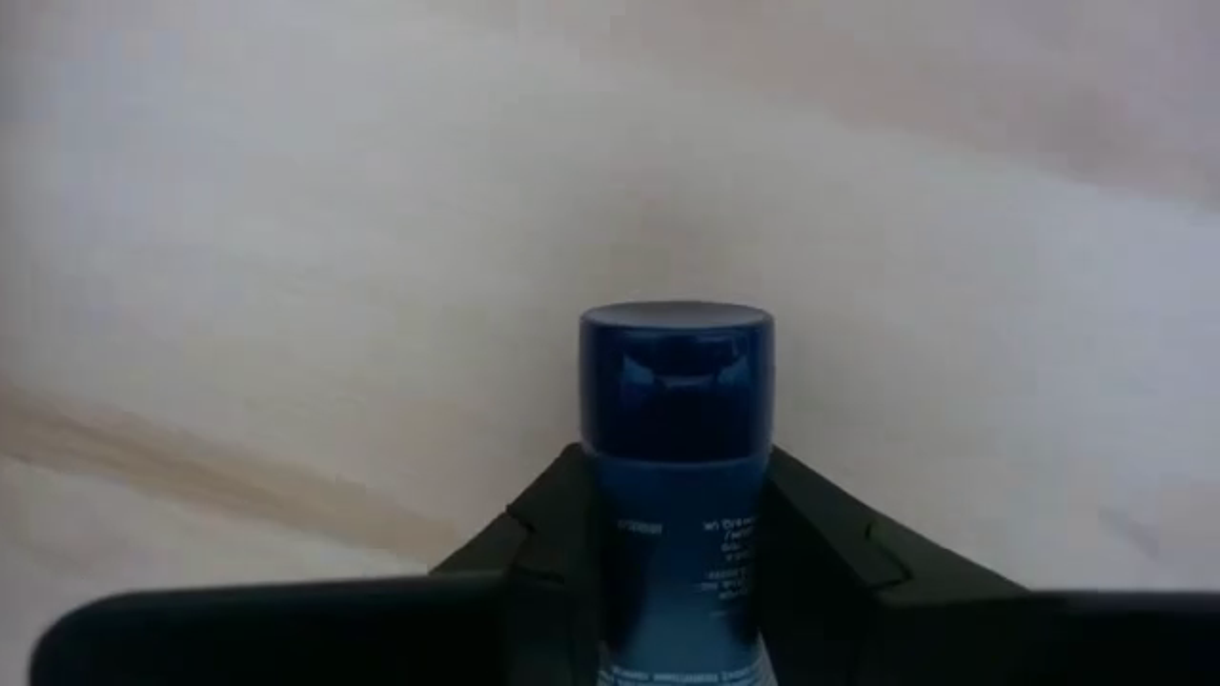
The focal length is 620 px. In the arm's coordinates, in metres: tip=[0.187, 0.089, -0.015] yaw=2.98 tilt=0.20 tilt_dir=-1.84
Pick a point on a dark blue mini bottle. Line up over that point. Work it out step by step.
Dark blue mini bottle: at (679, 412)
Going straight down, the gripper lands at: (672, 456)
Error right in the image ≈ -0.002 m
Error up in the image ≈ 0.015 m
Image right, in the arm's axes = (cos(yaw), sin(yaw)) = (cos(2.98), sin(2.98)) = (-0.987, 0.161)
Image up, in the arm's axes = (-sin(yaw), cos(yaw)) = (-0.161, -0.987)
Move = error right * image right + error up * image up = -0.002 * (-0.987, 0.161) + 0.015 * (-0.161, -0.987) = (0.000, -0.015) m
New position = tip + move = (0.187, 0.089) + (0.000, -0.015) = (0.187, 0.074) m
Distance to move = sqrt(0.000^2 + (-0.015)^2) = 0.015 m
Lined up before the move (within 0.02 m)? 0.015 < 0.02, so yes
